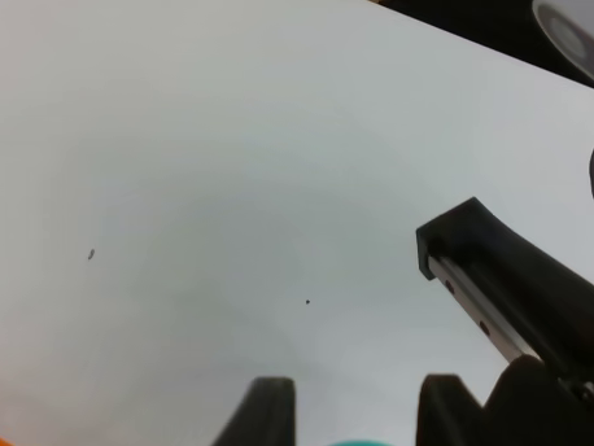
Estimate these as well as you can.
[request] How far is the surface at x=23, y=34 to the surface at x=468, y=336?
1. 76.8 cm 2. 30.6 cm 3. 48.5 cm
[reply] 2.
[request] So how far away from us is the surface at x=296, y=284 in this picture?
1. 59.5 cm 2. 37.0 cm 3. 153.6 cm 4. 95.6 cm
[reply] 2.
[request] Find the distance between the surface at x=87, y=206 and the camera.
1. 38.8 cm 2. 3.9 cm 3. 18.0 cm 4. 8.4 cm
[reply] 1.
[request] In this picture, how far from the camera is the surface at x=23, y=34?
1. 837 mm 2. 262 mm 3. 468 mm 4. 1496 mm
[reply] 3.
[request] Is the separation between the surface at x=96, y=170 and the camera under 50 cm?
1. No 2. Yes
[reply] 2.
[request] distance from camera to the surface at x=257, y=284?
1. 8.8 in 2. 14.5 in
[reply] 2.
